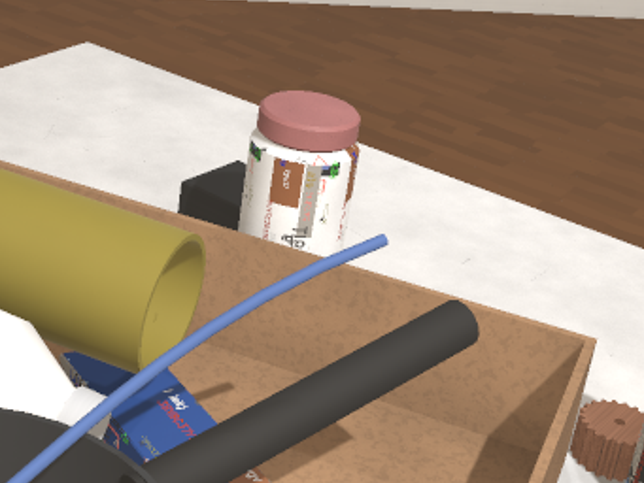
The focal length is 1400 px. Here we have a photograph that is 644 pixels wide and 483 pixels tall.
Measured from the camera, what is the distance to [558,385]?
724mm

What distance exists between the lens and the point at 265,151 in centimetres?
74.3

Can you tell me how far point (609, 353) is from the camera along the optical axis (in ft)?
2.81

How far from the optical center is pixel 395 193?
3.348ft

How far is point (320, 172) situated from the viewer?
2.428 feet

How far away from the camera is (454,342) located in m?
0.60

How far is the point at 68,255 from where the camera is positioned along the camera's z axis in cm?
62.2

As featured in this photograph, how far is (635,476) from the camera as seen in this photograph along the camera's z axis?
70.1 centimetres
